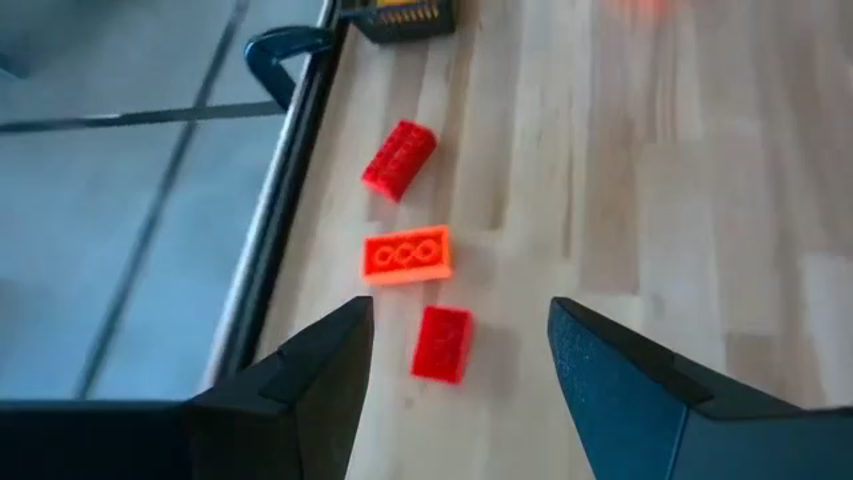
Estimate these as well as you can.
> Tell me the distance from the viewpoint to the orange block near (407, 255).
The orange block near (407, 255) sits 0.317 metres from the camera.
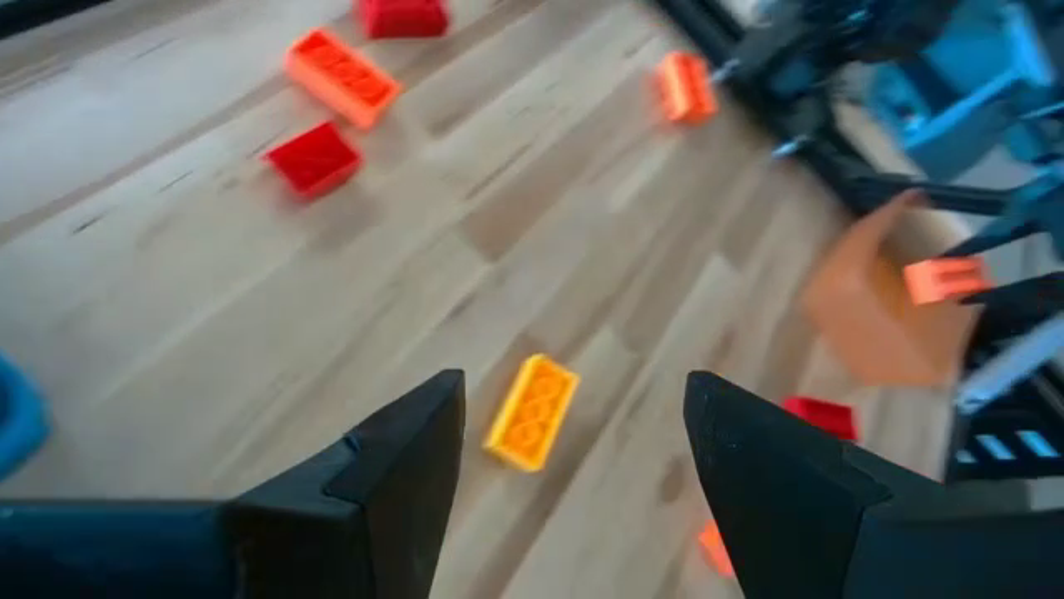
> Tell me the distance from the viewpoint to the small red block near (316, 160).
The small red block near (316, 160) sits 0.320 metres from the camera.
